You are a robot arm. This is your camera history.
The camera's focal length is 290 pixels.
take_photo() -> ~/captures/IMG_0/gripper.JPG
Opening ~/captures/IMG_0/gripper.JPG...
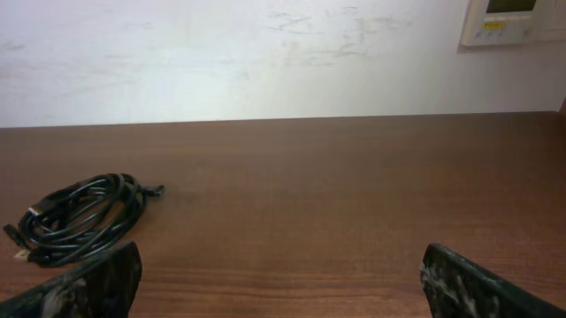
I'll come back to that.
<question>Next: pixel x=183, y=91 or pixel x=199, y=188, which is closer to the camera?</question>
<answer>pixel x=199, y=188</answer>
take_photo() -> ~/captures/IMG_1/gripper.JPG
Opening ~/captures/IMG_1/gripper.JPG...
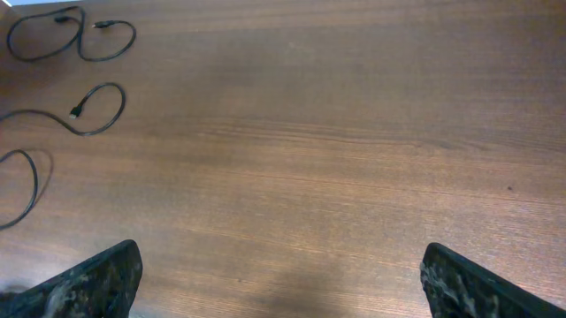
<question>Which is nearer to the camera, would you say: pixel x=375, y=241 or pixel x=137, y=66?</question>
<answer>pixel x=375, y=241</answer>
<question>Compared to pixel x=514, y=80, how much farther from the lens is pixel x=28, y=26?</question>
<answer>35.2 cm</answer>
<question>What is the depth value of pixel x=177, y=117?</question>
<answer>56.8 cm</answer>
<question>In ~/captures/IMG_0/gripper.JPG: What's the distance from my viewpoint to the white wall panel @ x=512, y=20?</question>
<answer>50.6 cm</answer>
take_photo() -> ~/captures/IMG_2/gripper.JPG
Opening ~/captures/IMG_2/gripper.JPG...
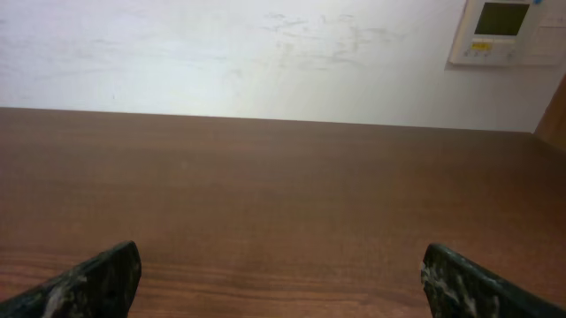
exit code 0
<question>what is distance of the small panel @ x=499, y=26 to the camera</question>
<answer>51.3 cm</answer>
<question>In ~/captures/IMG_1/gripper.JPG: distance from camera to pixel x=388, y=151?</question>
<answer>45.5 cm</answer>
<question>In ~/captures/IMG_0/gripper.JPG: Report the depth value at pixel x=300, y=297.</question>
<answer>26.3 cm</answer>
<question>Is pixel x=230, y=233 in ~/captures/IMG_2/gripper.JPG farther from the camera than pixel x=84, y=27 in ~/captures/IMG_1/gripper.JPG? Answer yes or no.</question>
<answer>no</answer>
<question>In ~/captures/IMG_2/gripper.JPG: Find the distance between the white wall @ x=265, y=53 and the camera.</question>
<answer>55.7 cm</answer>
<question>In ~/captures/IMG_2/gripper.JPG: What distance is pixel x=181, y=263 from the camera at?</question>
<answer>29.4 cm</answer>
